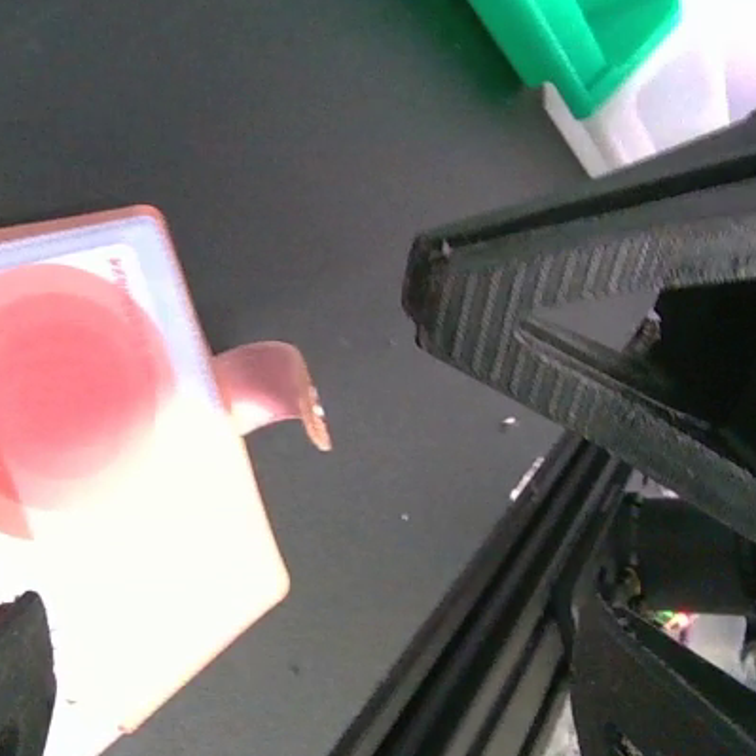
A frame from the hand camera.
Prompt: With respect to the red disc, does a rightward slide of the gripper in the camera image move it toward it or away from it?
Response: away from it

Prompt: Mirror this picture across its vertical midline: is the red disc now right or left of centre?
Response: right

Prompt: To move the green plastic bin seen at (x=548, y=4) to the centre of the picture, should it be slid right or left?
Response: left

